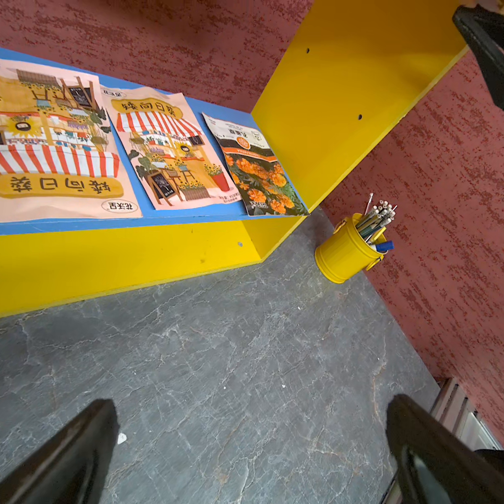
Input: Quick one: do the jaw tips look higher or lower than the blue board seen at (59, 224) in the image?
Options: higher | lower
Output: lower
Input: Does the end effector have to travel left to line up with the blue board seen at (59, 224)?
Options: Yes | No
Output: Yes
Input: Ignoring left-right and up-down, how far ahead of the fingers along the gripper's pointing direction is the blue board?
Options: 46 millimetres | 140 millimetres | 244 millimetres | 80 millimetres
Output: 140 millimetres
